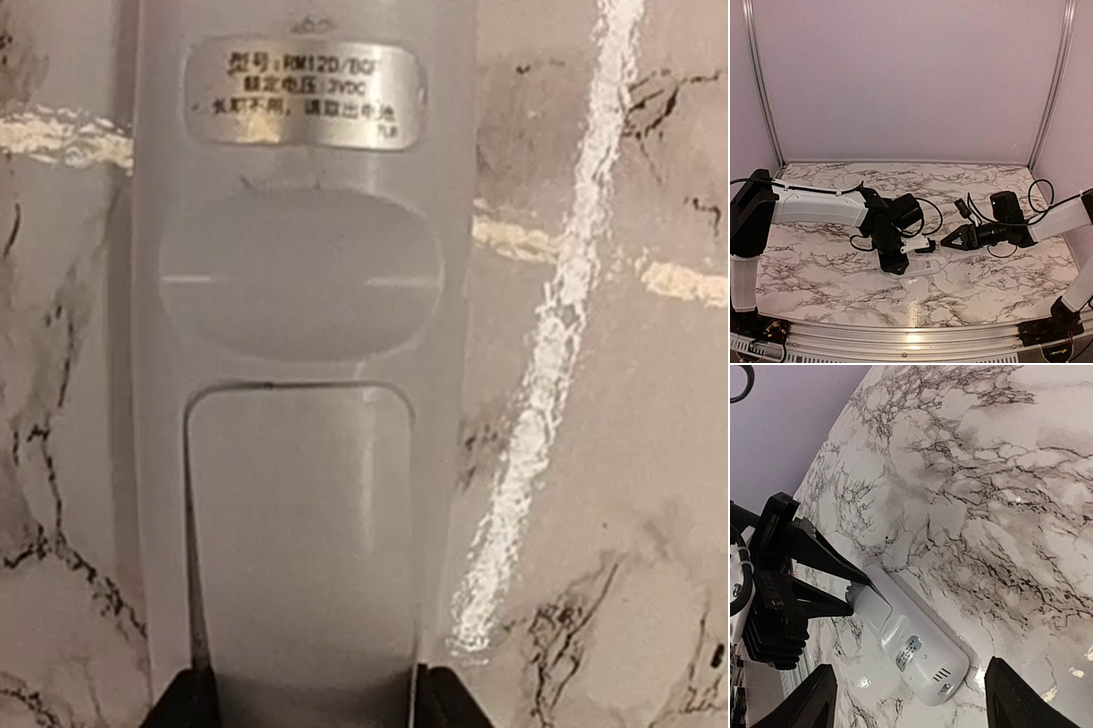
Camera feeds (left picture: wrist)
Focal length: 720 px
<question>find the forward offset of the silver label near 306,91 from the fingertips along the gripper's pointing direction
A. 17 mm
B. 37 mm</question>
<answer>A.</answer>
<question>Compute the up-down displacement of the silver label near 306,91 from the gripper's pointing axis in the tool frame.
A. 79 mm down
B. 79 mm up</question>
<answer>B.</answer>
